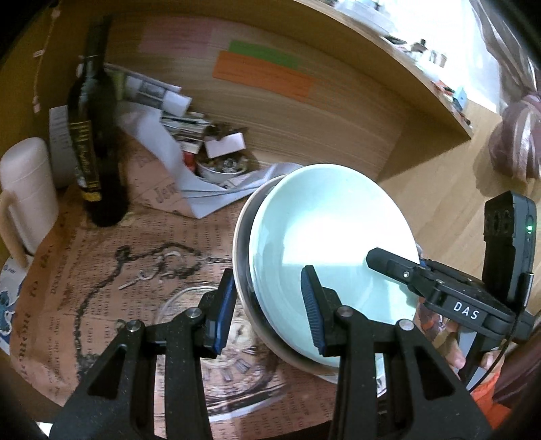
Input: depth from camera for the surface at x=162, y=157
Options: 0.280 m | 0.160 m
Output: 0.280 m
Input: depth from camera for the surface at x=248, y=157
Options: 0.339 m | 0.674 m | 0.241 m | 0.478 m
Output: 0.478 m
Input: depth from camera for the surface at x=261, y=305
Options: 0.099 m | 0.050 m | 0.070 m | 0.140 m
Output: 0.099 m
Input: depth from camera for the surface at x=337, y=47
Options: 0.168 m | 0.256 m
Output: 0.256 m
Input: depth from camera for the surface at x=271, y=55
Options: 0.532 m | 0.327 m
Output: 0.327 m
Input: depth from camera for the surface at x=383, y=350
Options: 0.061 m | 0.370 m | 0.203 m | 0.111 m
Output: 0.061 m
